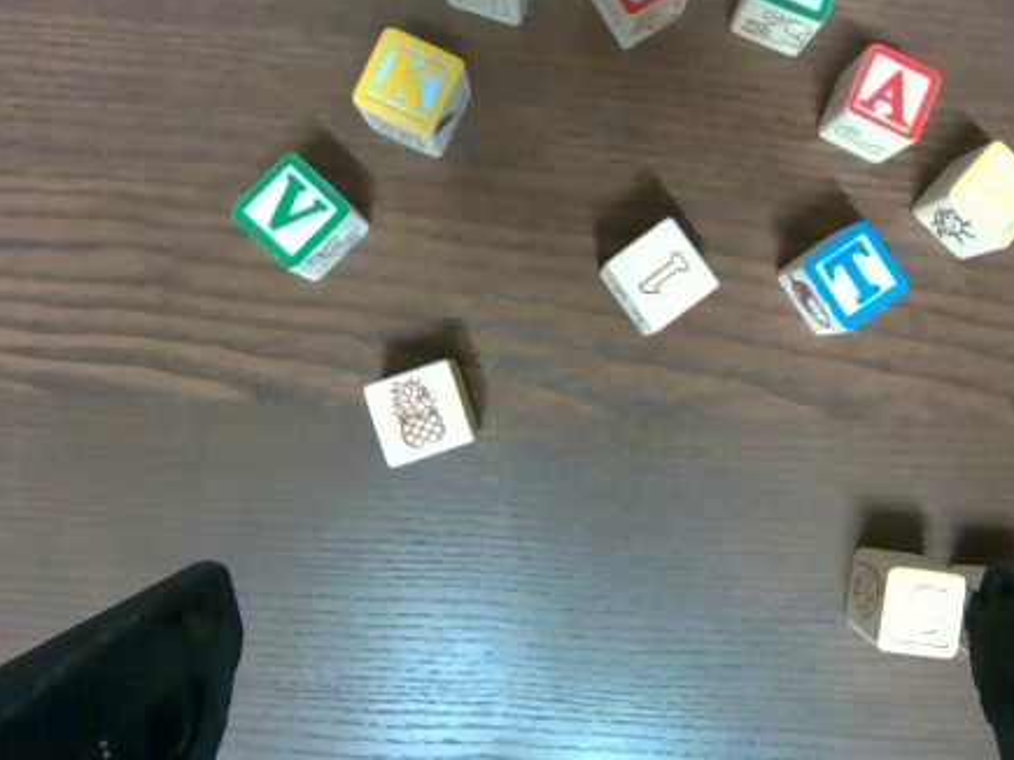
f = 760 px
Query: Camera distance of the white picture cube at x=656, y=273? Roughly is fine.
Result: ~11 inches.
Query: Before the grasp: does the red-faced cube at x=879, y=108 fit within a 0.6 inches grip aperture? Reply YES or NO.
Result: NO.
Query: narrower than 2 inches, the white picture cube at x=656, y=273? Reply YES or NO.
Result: YES.
